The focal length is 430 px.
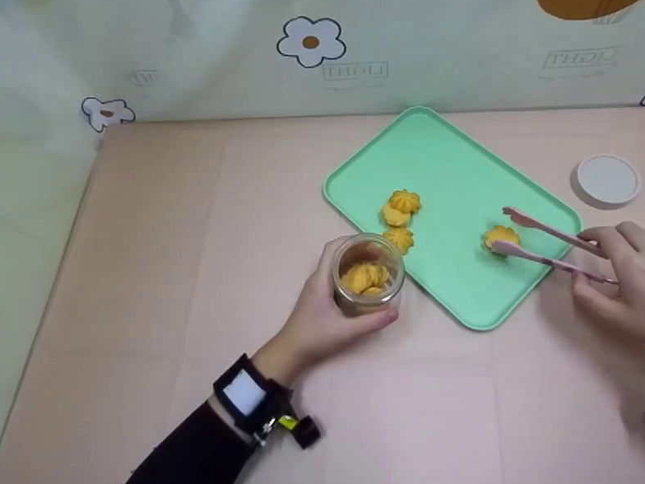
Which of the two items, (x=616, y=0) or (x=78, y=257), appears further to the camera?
(x=78, y=257)

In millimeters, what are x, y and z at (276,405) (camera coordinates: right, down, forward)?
(-50, 176, 474)

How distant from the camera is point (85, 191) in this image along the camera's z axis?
0.685m

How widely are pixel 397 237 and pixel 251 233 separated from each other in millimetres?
210

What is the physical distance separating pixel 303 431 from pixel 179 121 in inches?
20.62

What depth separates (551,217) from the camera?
1.864ft

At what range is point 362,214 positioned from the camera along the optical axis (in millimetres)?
607

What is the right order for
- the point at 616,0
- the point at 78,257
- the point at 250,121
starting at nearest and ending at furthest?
the point at 616,0 → the point at 78,257 → the point at 250,121

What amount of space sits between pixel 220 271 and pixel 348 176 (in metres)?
0.230

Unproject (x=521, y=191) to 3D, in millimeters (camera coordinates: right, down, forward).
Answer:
(278, -70, 593)

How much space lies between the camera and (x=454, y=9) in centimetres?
48.1

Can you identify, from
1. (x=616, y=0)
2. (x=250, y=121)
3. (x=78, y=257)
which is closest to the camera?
(x=616, y=0)

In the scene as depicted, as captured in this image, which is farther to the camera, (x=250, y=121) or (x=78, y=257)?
(x=250, y=121)

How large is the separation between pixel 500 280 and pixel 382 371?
19.0cm

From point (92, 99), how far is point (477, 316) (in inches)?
25.72

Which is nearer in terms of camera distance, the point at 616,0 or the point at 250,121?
the point at 616,0

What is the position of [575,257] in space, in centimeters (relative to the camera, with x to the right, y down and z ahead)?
(32.4, 2.0, 54.8)

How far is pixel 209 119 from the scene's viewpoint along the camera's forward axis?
72.6 cm

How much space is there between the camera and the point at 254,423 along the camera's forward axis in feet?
1.546

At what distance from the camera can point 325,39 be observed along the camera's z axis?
53.1 cm

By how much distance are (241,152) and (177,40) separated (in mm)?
185

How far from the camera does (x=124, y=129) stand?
0.729 meters

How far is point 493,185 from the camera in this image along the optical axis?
60.1cm
